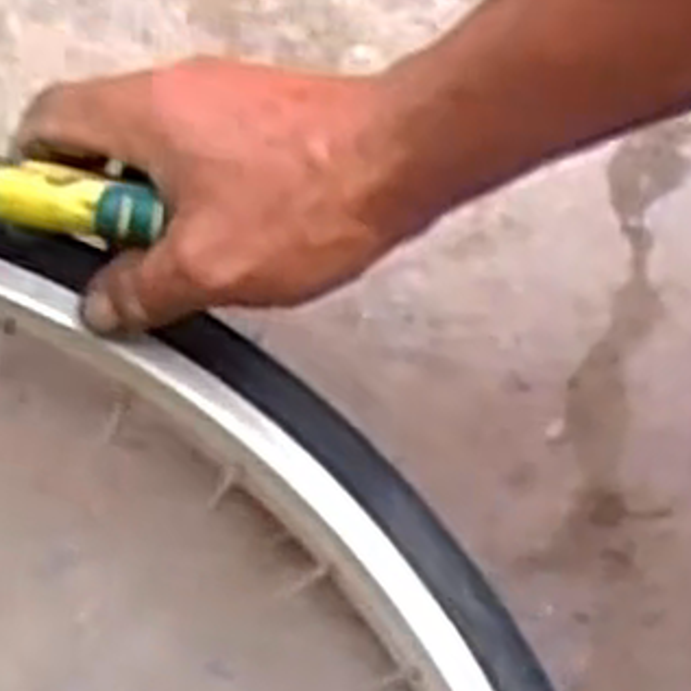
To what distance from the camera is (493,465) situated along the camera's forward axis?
0.648m

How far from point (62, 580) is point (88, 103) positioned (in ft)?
0.580

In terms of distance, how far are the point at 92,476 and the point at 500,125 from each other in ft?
0.769

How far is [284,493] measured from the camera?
22.59 inches

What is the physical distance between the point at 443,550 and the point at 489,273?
0.514 ft

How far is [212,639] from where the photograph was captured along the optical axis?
1.974 feet

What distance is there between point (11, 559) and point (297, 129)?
0.204 m

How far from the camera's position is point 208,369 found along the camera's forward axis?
1.886 feet

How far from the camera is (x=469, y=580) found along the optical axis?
56.9cm

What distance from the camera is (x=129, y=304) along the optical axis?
531 mm

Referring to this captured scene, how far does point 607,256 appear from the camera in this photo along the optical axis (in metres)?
0.701

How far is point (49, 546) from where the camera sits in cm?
61.4

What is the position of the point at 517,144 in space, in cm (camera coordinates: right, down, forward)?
(4.8, -5.5, 48.4)

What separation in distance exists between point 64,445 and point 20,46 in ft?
0.611

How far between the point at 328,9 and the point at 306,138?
26.0 centimetres

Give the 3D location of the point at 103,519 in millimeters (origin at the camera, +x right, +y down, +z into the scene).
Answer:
(-89, 64, 624)

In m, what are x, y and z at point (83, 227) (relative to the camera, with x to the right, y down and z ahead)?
(-0.080, -0.036, 0.520)

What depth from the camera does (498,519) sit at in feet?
2.083
